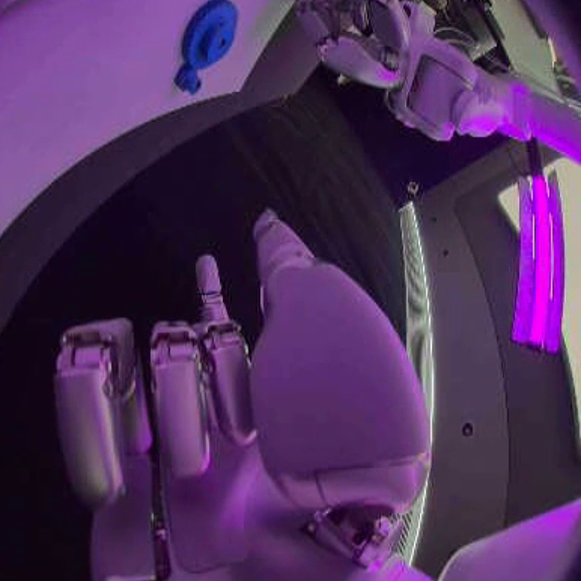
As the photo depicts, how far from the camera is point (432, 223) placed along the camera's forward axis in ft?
7.252

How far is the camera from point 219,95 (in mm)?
220

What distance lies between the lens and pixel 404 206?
9.070 feet

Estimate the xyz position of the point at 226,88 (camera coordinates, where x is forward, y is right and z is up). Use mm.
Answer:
(222, -81, 229)

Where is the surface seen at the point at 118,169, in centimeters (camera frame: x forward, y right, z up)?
(14.1, -16.7, 10.1)

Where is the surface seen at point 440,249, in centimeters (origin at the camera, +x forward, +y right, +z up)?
(199.7, 173.1, 39.0)

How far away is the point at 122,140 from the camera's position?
12.4cm

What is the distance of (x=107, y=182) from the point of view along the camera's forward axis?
137mm

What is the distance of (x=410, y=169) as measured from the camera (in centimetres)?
239.4

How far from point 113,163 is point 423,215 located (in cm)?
307.8

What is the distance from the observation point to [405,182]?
2.535 metres

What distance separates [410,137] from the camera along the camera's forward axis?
2.157m

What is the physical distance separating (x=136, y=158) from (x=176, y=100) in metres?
0.067

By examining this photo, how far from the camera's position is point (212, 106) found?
0.230m
